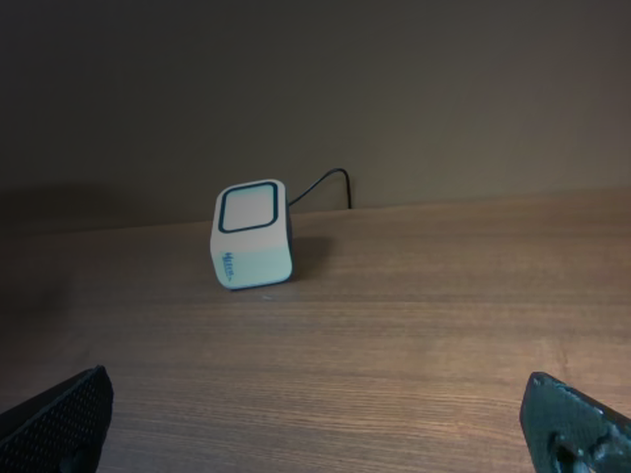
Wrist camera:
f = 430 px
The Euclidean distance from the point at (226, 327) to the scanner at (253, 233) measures 108 mm.
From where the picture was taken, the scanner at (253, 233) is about 478 mm away.
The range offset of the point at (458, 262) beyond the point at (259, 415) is 136 mm.
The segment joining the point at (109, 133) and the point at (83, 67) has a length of 100 mm.
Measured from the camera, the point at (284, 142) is 611 mm away.
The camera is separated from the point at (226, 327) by 436 mm.
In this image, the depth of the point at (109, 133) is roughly 672 mm.
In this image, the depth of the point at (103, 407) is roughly 93 mm.
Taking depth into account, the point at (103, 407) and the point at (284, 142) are 547 mm apart.
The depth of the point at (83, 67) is 627 mm.
